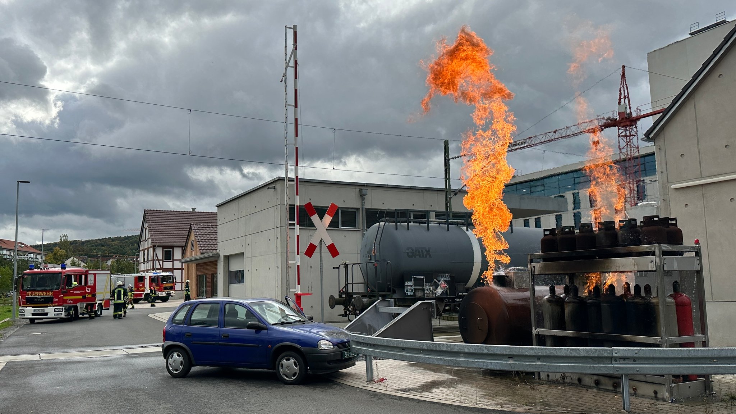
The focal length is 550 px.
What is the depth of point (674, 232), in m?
8.125
